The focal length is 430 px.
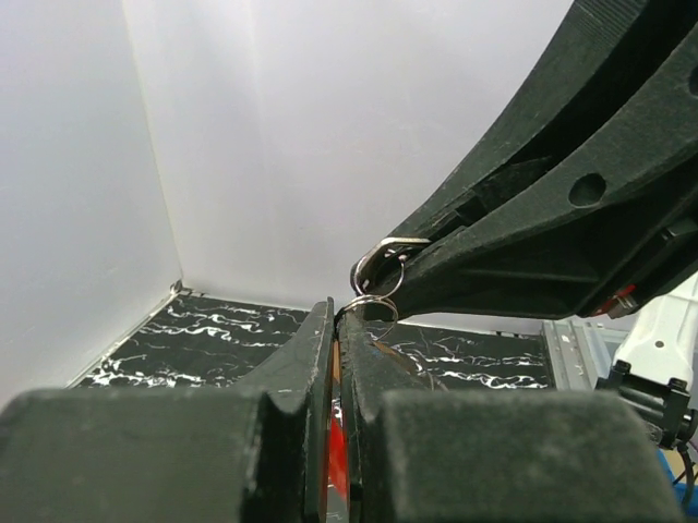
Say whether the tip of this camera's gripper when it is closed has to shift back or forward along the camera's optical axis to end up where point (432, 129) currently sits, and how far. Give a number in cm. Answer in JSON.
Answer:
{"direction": "forward", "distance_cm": 49.4}

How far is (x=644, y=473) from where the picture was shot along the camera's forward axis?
0.097 feet

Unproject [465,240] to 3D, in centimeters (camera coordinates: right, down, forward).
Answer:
(3.8, -0.7, 13.2)

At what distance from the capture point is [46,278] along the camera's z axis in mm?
640

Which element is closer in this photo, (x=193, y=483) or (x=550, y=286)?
(x=193, y=483)

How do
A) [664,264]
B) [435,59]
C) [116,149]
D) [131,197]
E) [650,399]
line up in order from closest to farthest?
[664,264]
[650,399]
[435,59]
[116,149]
[131,197]

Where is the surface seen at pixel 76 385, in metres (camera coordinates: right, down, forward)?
(-0.417, 0.191, 0.668)

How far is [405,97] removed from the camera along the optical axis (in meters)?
0.634

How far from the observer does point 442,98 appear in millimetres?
619

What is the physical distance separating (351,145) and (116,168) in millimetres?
414

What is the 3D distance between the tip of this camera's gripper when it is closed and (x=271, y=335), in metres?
0.631

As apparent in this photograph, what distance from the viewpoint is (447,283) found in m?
0.144

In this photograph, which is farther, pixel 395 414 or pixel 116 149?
pixel 116 149

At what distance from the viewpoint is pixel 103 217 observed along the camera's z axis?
2.397ft

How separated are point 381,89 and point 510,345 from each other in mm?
459

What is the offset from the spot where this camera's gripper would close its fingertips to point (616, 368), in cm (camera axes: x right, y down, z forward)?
(28.4, 8.8, 28.2)

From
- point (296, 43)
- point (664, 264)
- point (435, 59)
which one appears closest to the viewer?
point (664, 264)

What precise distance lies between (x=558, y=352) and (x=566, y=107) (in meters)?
0.655

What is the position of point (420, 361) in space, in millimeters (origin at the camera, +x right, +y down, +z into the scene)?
(126, 154, 679)

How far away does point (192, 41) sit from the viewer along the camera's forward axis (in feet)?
2.262

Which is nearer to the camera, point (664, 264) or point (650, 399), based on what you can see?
point (664, 264)

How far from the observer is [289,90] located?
2.227ft

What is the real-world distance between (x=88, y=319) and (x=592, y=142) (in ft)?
2.597

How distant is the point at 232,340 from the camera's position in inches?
29.44

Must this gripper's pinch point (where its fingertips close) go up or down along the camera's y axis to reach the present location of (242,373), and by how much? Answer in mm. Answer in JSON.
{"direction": "down", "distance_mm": 153}

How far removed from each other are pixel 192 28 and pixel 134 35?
0.382 feet

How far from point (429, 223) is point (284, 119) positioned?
24.41 inches
